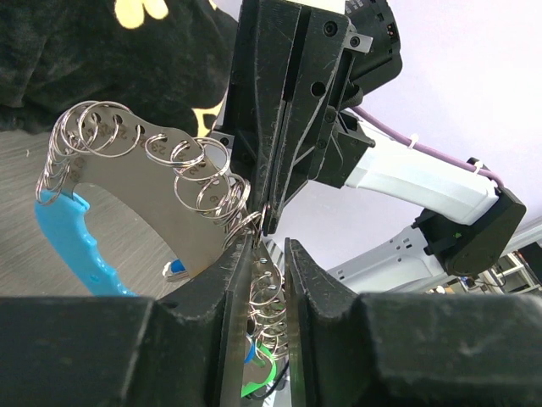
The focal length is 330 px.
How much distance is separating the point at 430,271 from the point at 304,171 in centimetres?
30.8

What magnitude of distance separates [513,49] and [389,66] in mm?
507

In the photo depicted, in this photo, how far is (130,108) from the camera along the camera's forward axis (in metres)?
0.499

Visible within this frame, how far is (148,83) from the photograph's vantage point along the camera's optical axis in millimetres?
483

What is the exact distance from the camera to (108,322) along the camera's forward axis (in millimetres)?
33

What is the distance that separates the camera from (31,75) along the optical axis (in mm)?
383

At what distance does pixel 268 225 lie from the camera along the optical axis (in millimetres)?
159

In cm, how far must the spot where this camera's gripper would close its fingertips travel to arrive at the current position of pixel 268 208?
1.8

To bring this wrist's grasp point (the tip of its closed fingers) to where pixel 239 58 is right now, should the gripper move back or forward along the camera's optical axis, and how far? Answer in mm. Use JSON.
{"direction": "forward", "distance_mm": 46}

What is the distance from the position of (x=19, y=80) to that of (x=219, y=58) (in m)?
0.314

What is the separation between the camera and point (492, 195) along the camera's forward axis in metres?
0.368

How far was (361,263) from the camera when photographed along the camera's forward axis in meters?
0.495

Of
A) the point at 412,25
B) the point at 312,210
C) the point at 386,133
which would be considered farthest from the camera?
the point at 312,210

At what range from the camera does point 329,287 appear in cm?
8.8

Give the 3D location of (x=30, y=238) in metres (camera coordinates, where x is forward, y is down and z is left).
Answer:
(0.384, 0.039, 0.281)

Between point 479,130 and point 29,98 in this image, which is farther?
point 479,130

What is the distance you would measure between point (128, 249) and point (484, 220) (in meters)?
0.473

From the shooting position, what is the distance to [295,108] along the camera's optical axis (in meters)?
0.173

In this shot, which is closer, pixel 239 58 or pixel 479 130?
pixel 239 58

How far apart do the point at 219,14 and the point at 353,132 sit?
43.6 cm

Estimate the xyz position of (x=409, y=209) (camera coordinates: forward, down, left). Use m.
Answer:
(0.780, 0.011, -0.326)

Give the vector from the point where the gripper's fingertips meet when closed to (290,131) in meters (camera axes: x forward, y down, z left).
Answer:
(0.020, -0.055, -0.012)

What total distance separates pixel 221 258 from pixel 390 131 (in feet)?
0.934

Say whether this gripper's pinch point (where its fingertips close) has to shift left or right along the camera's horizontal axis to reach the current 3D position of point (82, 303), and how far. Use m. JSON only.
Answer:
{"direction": "left", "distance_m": 0.017}

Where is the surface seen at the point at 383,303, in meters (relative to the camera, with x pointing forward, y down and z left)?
(0.034, 0.010, -0.012)

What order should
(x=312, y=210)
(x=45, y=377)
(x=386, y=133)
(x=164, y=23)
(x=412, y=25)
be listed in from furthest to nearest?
(x=312, y=210) > (x=412, y=25) > (x=164, y=23) > (x=386, y=133) > (x=45, y=377)

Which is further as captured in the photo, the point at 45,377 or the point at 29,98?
the point at 29,98
